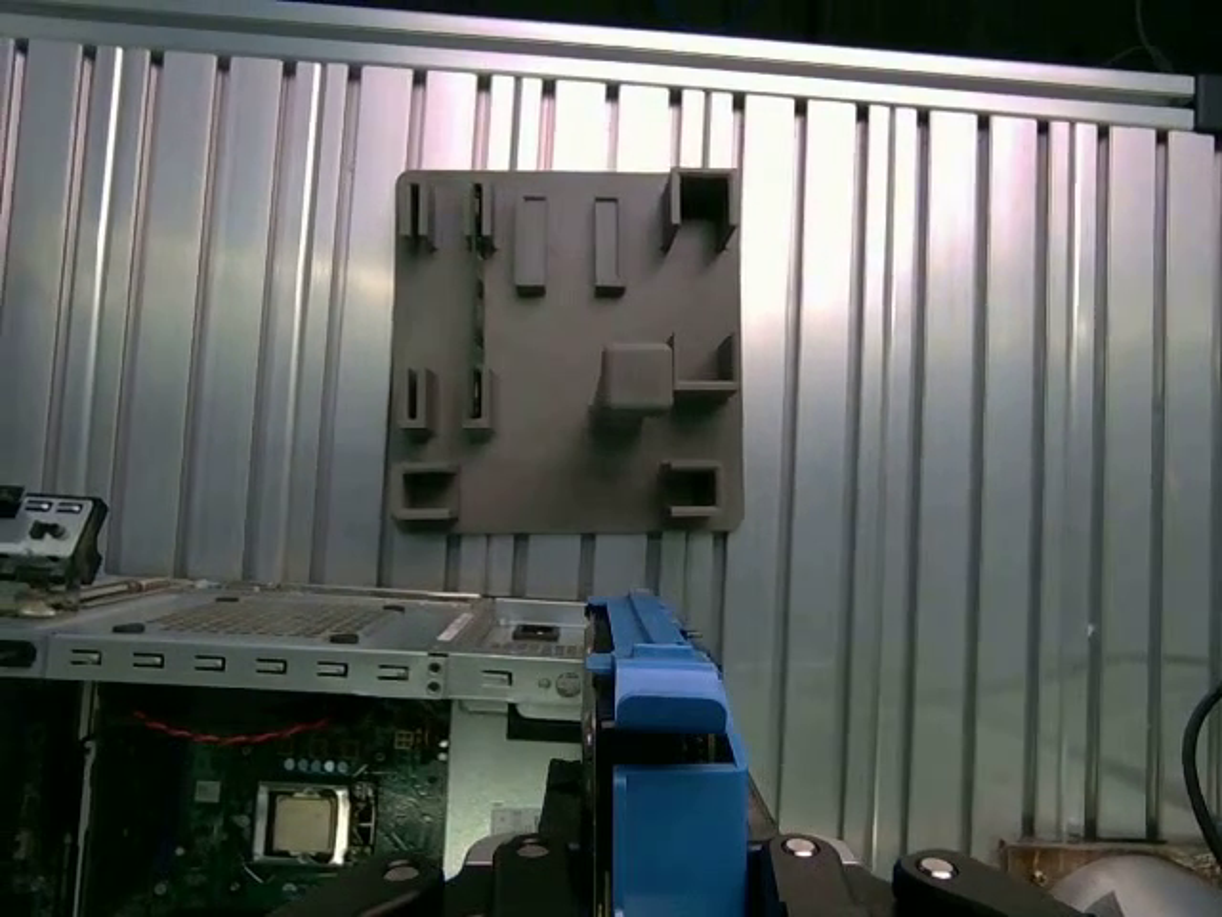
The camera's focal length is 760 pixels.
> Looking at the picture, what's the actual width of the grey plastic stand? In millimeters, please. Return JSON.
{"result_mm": 201}
